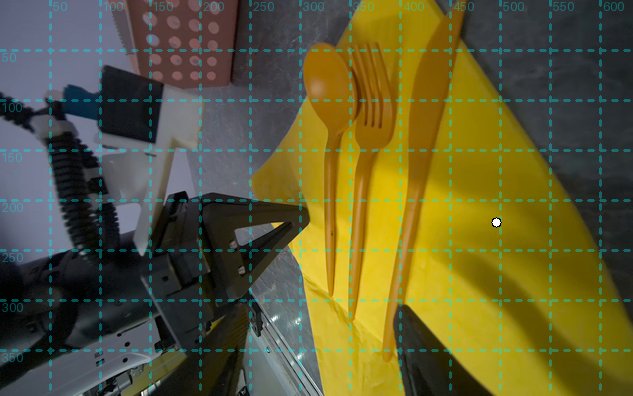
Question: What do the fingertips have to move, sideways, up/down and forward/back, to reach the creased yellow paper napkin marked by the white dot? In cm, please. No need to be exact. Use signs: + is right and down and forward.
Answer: 7, -4, 1

